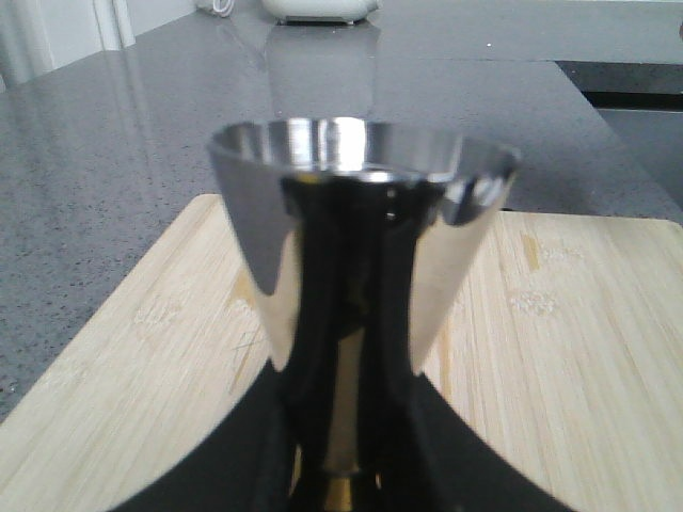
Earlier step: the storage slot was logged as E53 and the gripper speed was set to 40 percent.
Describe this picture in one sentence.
A shiny metal cup with a tapered shape is seen close up at the gripper, above a light wooden board on a dark speckled countertop.
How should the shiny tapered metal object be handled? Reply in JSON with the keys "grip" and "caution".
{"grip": "hold it gently but firmly around its sides and keep it upright", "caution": "the polished surface may be slippery, so move it slowly"}
Which sits in front relative to the camera, the jigger located at <352, 235> or the point at <29, 294>?
jigger located at <352, 235>
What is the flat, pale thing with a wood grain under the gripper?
It is a wooden board, probably a cutting board.
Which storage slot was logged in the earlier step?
Slot E53
Estimate depth: the point at <219, 477>. In inches, please. Digits only.
2.6
Distance of the point at <45, 451> from the lens? In inches, please. Digits only.
6.6
which of the point at <74, 260> and the point at <225, 284> does the camera see from farther away
point at <74, 260>
